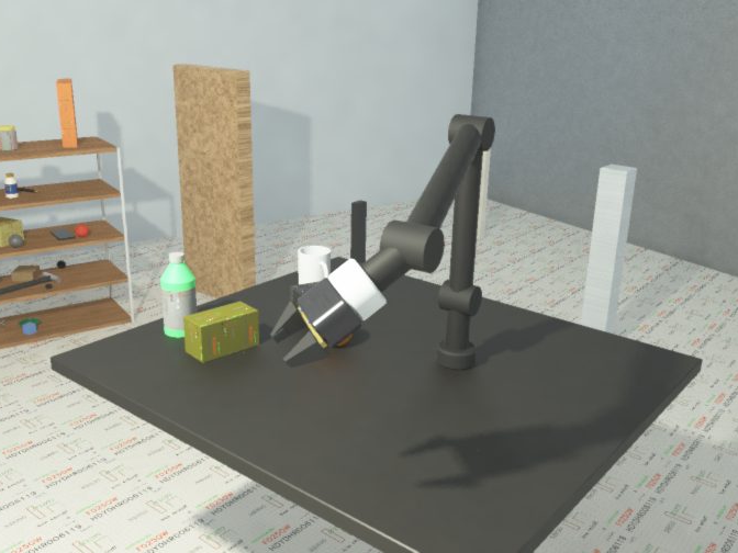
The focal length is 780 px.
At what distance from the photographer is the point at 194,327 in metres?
1.482

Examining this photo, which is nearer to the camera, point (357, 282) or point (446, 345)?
point (357, 282)

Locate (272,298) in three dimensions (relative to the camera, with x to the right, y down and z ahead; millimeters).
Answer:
(-224, 52, 1813)

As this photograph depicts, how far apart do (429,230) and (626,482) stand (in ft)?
5.928

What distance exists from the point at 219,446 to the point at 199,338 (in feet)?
1.025

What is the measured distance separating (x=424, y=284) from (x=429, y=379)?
509 millimetres

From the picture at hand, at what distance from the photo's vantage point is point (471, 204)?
139.2 centimetres

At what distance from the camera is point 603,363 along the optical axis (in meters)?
1.527

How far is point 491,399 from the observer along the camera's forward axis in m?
1.378

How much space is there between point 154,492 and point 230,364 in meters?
1.073

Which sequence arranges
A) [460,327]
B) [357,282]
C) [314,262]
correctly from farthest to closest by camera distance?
[314,262], [460,327], [357,282]

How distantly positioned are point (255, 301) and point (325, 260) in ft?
0.614

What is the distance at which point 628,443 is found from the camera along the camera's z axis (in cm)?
128.1

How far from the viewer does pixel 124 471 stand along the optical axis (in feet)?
8.071

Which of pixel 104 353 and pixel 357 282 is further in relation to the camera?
pixel 104 353

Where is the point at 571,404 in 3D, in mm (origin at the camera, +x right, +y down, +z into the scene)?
(357, 225, 1370)

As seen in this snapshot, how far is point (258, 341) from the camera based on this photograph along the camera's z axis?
1570mm

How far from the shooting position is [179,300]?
157.2 cm

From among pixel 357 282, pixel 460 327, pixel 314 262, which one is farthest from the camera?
pixel 314 262

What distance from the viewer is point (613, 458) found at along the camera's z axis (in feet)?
4.038

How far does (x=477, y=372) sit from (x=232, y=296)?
0.641 meters

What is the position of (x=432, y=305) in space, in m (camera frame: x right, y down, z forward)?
(0.146, 0.067, 1.797)
